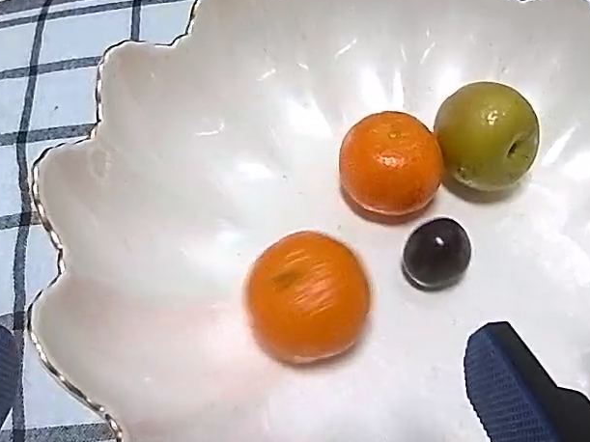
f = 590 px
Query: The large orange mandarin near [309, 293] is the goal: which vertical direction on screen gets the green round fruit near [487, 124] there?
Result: down
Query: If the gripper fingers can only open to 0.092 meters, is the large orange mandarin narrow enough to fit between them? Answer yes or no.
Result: yes
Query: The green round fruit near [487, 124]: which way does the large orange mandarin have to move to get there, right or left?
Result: right
